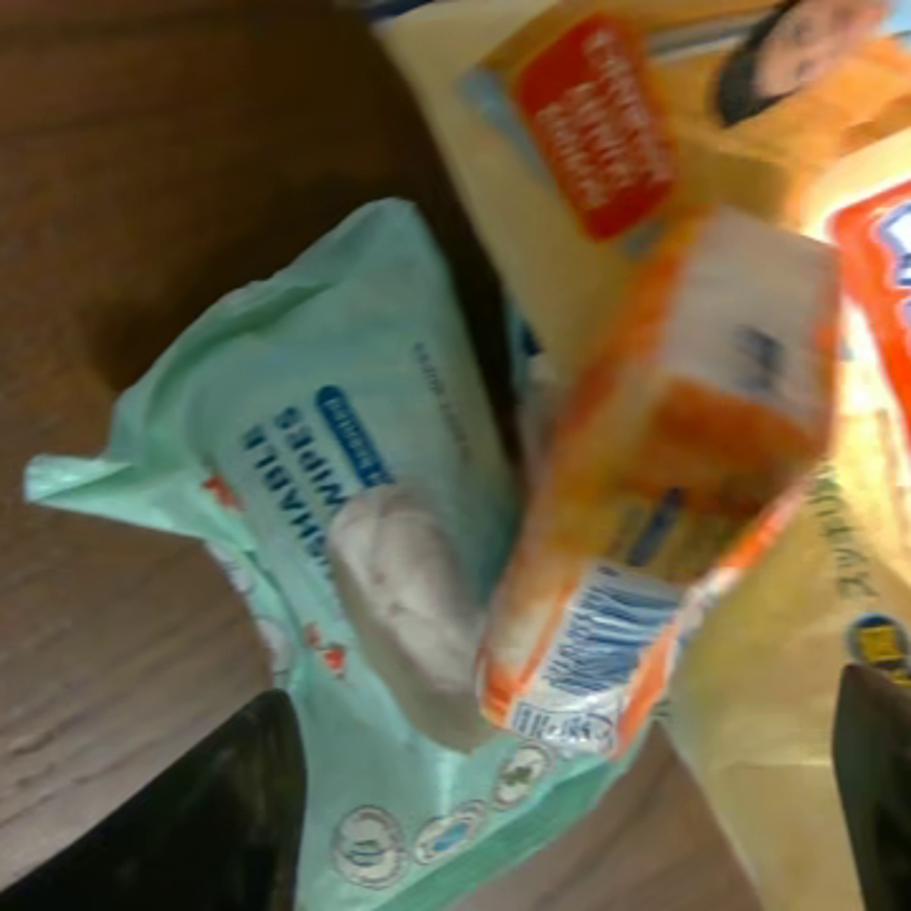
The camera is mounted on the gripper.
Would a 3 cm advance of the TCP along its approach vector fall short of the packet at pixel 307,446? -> Yep
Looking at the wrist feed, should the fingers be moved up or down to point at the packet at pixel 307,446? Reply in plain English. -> Direction: up.
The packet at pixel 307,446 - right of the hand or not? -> Nope
